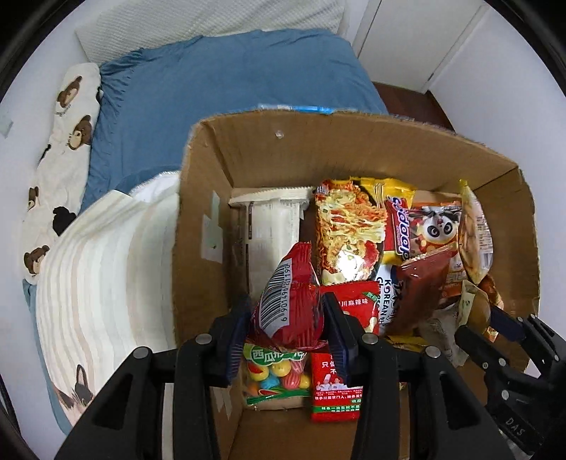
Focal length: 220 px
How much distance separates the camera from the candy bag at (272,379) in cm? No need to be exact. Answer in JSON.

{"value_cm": 15}

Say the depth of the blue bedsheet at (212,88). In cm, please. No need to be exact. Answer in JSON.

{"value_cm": 60}

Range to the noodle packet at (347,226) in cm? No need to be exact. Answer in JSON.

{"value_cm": 17}

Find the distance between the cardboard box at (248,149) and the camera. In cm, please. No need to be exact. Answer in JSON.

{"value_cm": 14}

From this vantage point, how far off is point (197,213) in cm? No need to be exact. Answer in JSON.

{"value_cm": 12}

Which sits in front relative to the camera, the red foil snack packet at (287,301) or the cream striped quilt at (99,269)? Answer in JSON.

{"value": "red foil snack packet"}

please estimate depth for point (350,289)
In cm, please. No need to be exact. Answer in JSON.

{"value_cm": 15}

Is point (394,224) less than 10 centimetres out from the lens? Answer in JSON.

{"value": false}

